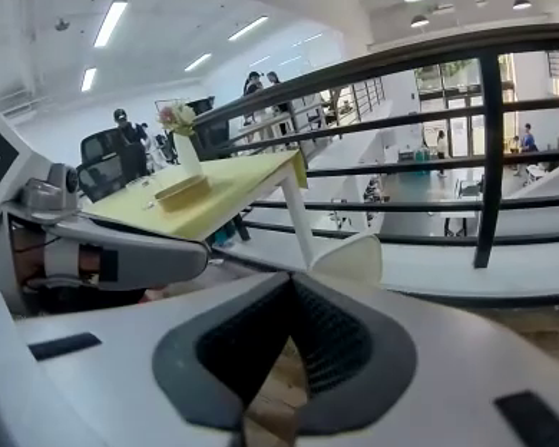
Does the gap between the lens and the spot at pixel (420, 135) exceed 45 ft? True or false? False.
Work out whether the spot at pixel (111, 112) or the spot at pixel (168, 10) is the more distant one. The spot at pixel (111, 112).
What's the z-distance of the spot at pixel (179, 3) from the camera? 8.0 ft.
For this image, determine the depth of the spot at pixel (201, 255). 0.5 ft.
